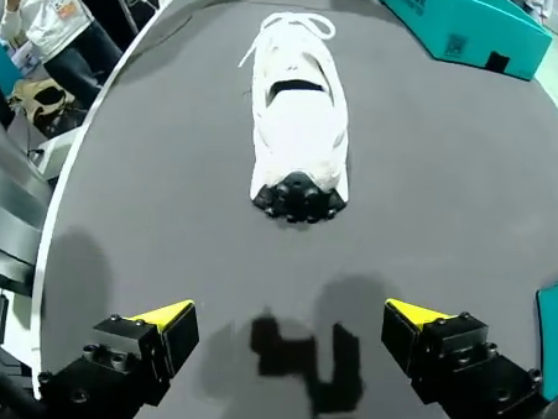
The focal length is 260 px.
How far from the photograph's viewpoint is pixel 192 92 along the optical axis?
0.35m

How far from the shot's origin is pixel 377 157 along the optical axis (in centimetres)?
26.6

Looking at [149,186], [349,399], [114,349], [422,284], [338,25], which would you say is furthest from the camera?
[338,25]

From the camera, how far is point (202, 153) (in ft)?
0.96

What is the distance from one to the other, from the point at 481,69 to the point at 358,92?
1.004 ft

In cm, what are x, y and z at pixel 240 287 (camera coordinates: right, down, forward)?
(-3.4, 6.8, 22.2)

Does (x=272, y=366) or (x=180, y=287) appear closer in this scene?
(x=272, y=366)

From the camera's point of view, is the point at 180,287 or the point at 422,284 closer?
the point at 422,284

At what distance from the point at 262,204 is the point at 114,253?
0.18 m

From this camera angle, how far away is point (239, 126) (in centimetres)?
30.4

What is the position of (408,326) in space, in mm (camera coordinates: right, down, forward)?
(45, 41, 77)

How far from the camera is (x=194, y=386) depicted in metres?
0.18

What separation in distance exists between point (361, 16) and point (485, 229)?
0.49m

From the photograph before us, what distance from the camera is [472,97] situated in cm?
30.3

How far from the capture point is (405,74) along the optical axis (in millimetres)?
328

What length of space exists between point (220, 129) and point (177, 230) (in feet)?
0.44

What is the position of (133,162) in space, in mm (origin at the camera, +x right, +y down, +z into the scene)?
(-192, -62, 303)

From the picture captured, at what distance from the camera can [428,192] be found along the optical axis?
242 mm

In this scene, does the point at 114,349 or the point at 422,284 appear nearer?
the point at 114,349

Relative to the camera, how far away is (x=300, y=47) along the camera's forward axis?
8.84 inches

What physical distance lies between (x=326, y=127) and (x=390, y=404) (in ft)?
0.75

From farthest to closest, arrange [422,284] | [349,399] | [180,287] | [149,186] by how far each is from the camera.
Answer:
[149,186] → [180,287] → [422,284] → [349,399]

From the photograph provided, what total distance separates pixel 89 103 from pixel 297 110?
1.42 meters
